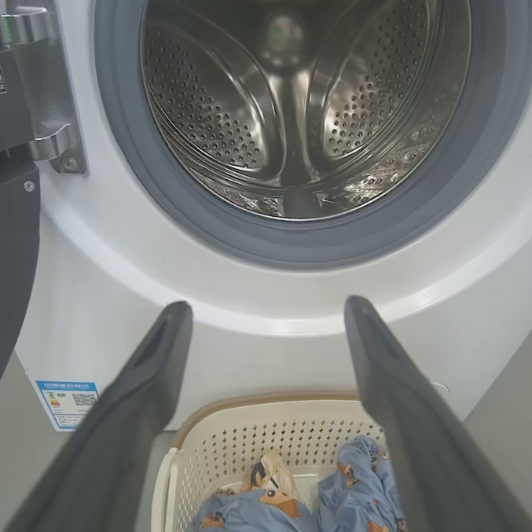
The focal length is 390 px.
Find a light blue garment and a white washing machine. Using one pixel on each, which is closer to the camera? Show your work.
Light blue garment: pixel (256, 511), depth ≈ 38.8 cm
White washing machine: pixel (256, 141), depth ≈ 61.1 cm
Compare the depths: 38.8 < 61.1
Answer: light blue garment
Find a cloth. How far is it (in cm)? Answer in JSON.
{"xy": [361, 505], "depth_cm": 40.2}
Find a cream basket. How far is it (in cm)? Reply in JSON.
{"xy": [301, 424], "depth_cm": 47.3}
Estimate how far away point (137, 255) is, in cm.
35.7
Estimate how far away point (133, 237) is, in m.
0.345
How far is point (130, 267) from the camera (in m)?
0.361
